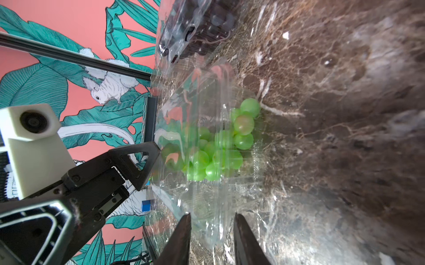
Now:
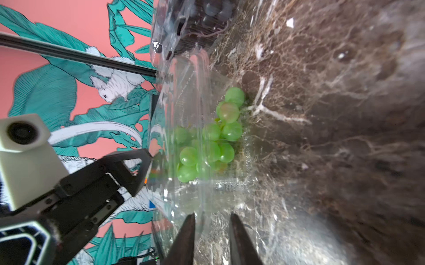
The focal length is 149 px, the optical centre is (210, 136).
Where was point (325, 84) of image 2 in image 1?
[315, 84]
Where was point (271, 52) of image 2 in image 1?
[270, 58]
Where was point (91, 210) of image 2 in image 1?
[97, 202]
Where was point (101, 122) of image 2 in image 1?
[93, 123]
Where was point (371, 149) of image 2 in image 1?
[350, 132]
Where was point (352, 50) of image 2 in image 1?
[334, 58]
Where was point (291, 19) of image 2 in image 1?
[287, 32]
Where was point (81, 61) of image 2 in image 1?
[73, 62]
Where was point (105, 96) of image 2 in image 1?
[97, 98]
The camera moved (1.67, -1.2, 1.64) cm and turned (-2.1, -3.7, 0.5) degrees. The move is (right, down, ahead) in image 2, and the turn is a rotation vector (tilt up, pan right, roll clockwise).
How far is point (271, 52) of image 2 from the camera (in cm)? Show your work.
Match in image 1: (270, 58)
Lens distortion: small, but non-square pixels can throw off triangulation
Depth by eye ~ 12.4 cm
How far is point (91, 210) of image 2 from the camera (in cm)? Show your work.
Match in image 1: (97, 202)
Lens distortion: small, but non-square pixels can throw off triangulation
Depth by eye ~ 16.7 cm
